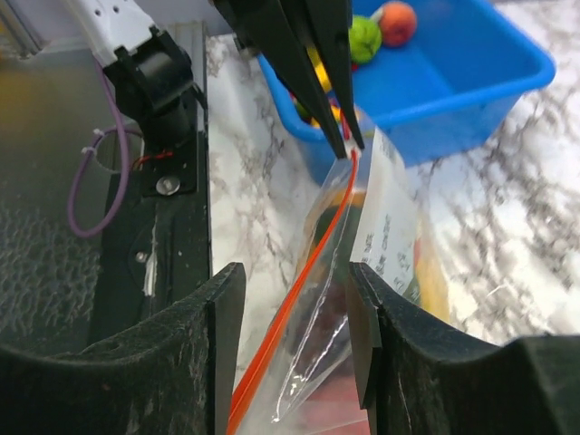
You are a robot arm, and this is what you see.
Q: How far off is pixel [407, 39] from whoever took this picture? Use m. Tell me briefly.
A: The distance from the camera to pixel [407, 39] is 0.617m.
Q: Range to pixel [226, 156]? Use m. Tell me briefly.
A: The distance between the lens and pixel [226, 156] is 0.538m.
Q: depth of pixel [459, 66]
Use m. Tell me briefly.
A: From the lens, pixel [459, 66] is about 0.538m away.
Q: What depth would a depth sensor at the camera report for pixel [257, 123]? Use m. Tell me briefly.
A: In camera coordinates, pixel [257, 123] has a depth of 0.570m.
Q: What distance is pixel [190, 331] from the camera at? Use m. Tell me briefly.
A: From the lens, pixel [190, 331] is about 0.084m away.
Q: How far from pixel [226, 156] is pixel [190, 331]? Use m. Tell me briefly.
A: The straight-line distance between pixel [190, 331] and pixel [226, 156] is 0.471m.
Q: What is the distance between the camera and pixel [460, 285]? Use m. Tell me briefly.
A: From the lens, pixel [460, 285] is about 0.411m away.
